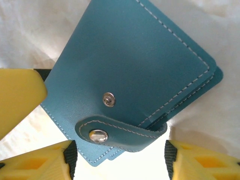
The in-plane displacement between the gripper axis and the bare stud seen at (x=109, y=99) amounts to 0.007 meters left and 0.029 meters up.
To be level with the bare stud seen at (x=109, y=99), the gripper must still advance 0.009 meters.
